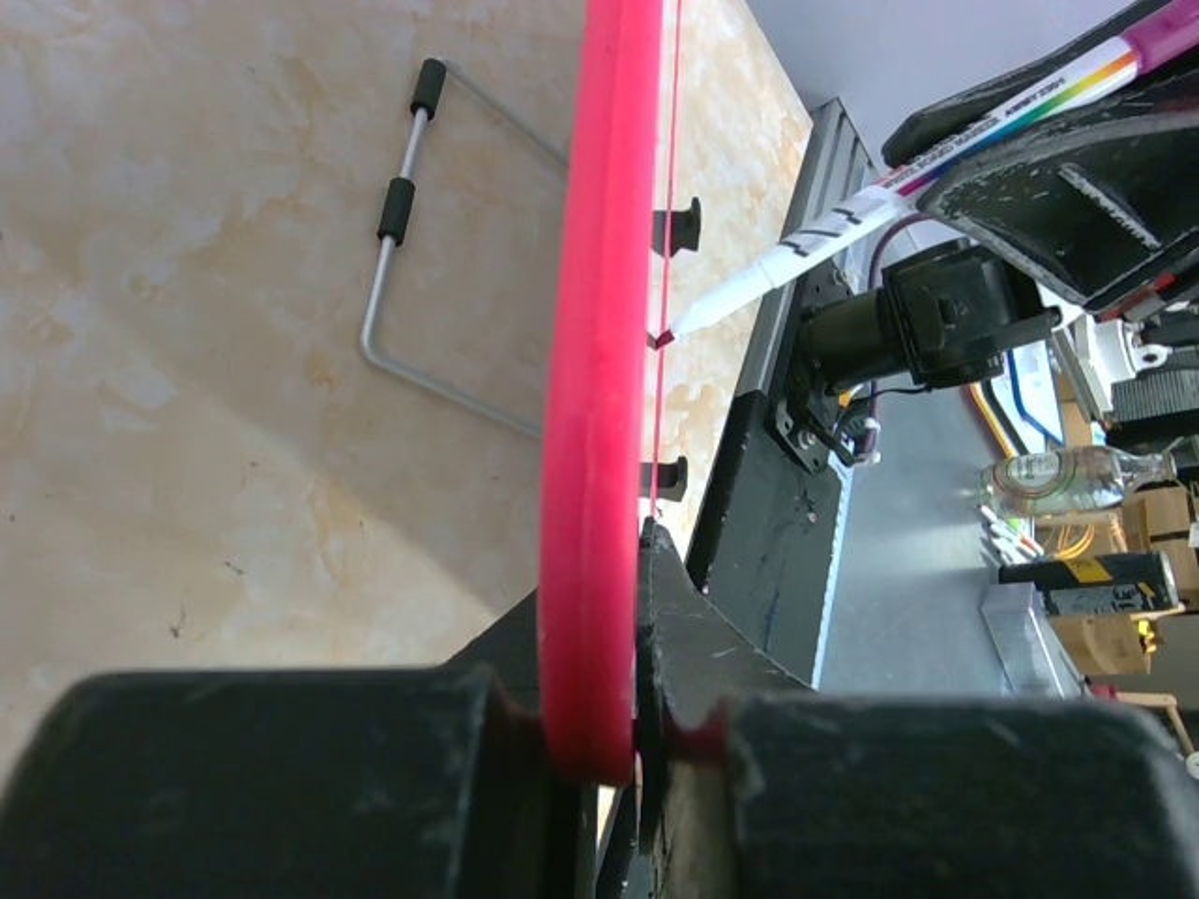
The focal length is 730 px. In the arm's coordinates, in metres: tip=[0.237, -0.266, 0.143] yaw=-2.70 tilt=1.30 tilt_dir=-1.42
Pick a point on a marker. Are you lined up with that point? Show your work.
Marker: at (1164, 36)
Going straight down, the gripper lands at: (322, 597)
Error right in the picture ≈ 0.071 m
Error up in the picture ≈ 0.110 m
Picture right, in the arm's axes = (cos(yaw), sin(yaw)) = (cos(-2.70), sin(-2.70)) = (-0.904, -0.427)
Picture up, in the arm's axes = (-sin(yaw), cos(yaw)) = (0.427, -0.904)
Move = error right · picture right + error up · picture up = 0.071 · (-0.904, -0.427) + 0.110 · (0.427, -0.904) = (-0.017, -0.130) m
New position = tip + move = (0.237, -0.266) + (-0.017, -0.130) = (0.220, -0.396) m
Length of the move = √((-0.017)² + (-0.130)²) = 0.131 m
Lined up (within 0.02 m)? 0.131 ≥ 0.02, so no
